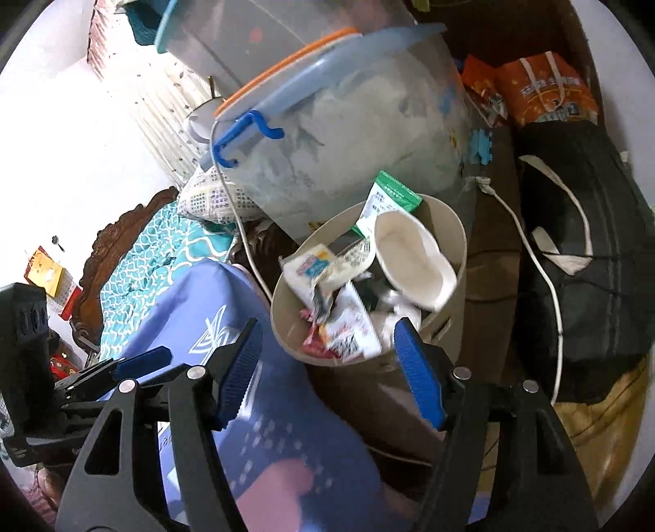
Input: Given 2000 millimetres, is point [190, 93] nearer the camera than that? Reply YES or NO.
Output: YES
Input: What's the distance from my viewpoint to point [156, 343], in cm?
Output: approx. 44.2 centimetres
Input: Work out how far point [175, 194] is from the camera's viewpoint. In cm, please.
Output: approx. 208.7 centimetres
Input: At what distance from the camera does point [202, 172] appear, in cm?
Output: approx. 59.6 centimetres
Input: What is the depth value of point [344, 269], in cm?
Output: approx. 23.1 centimetres
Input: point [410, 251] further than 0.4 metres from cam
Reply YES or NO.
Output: NO
